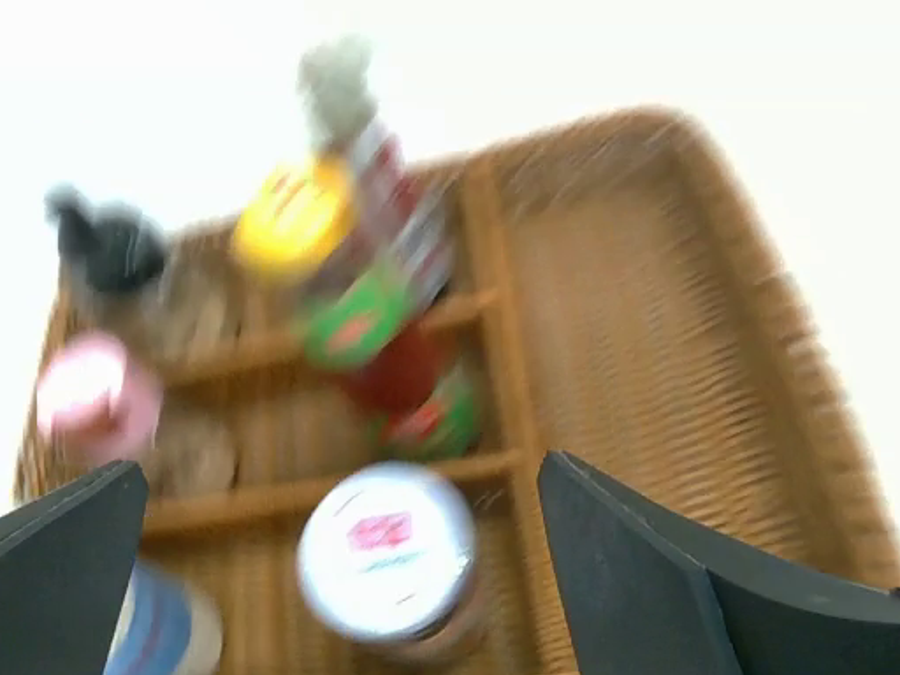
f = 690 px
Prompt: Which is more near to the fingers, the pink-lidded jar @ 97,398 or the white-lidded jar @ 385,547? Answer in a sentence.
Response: Measured against the pink-lidded jar @ 97,398 and the white-lidded jar @ 385,547, the gripper tips sit closer to the white-lidded jar.

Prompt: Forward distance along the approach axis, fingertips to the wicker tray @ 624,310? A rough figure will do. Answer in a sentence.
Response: The fingertips would come level with the wicker tray after a forward move of 0.19 meters.

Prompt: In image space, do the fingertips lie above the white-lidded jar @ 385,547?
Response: Yes.

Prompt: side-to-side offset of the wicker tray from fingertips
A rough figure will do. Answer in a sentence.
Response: For the fingers to line up with the wicker tray, the hand should shift 0.15 meters right.

